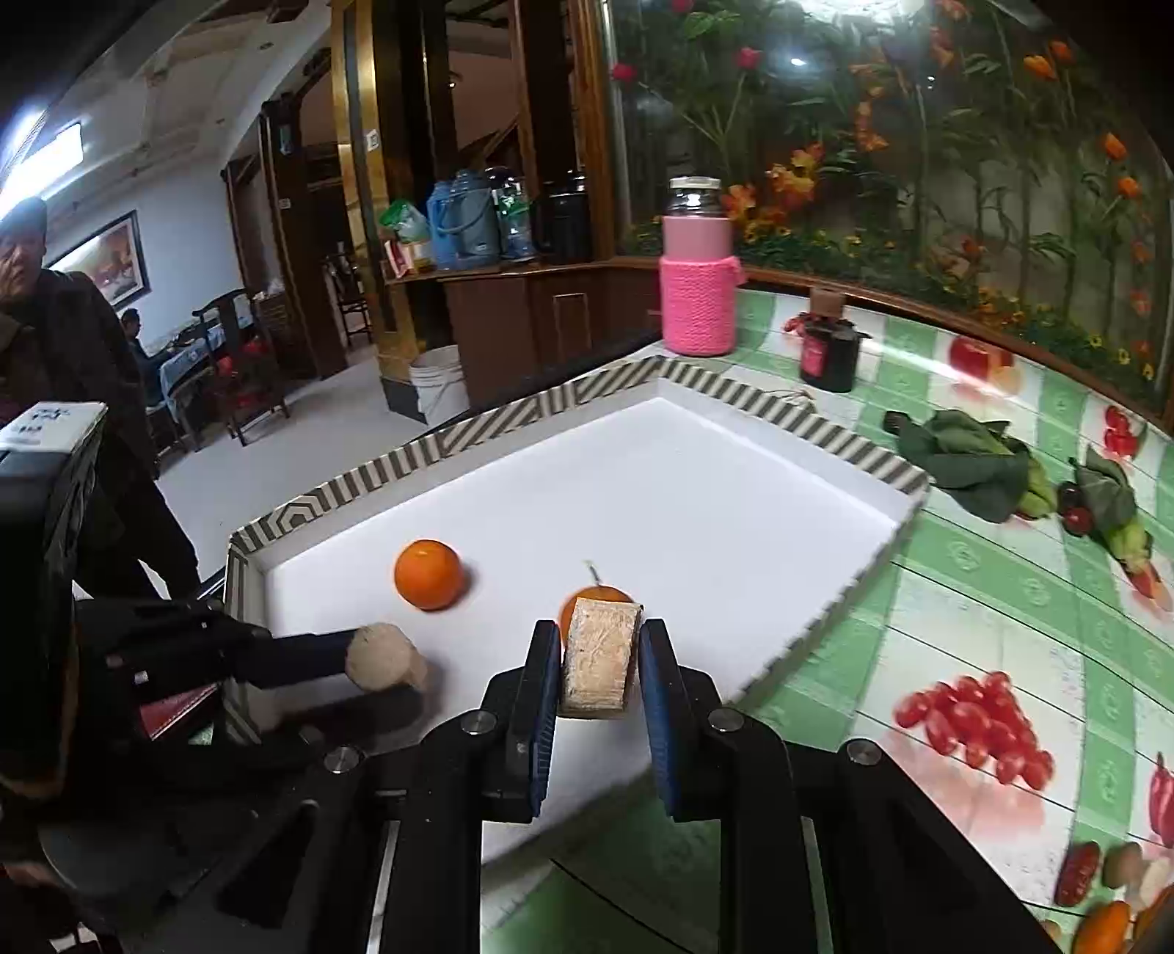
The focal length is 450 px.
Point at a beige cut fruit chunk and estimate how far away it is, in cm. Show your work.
Pixel: (599, 665)
Opposite edges: (565, 654), (631, 664)
Span in the image = sqrt((631 - 565)^2 + (664 - 654)^2) = 67 px
True span ≈ 1.6 cm
Depth = focal length * true span / span in the image = 450 * 1.6 / 67 = 10.7 cm
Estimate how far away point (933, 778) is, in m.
0.11
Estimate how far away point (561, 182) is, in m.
1.19
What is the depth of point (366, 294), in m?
1.83
